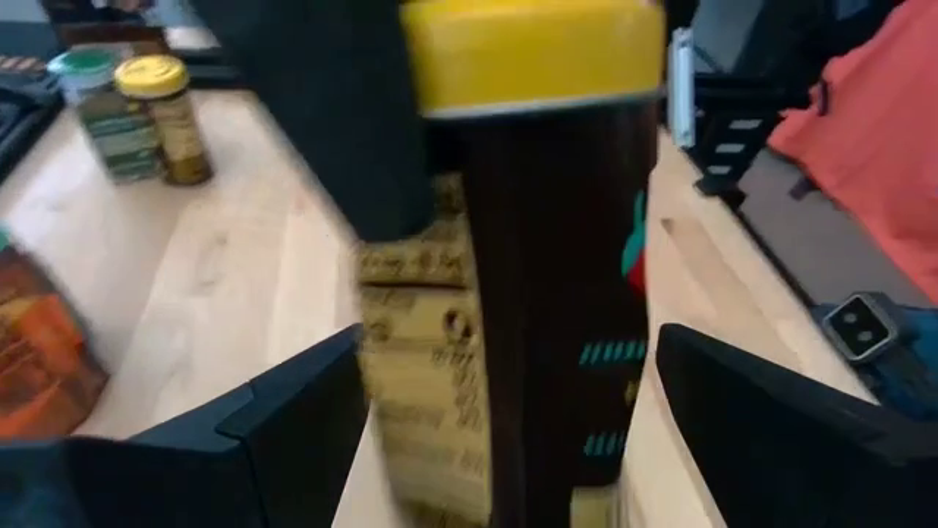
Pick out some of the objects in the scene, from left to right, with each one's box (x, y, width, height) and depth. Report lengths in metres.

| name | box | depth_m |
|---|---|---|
| orange plastic package | [0, 230, 107, 210] | 0.270 |
| glass jar with green lid | [48, 48, 118, 135] | 0.421 |
| small jar with yellow lid | [114, 54, 99, 131] | 0.381 |
| red cloth | [769, 0, 169, 304] | 1.901 |
| black wristwatch | [821, 292, 117, 123] | 0.378 |

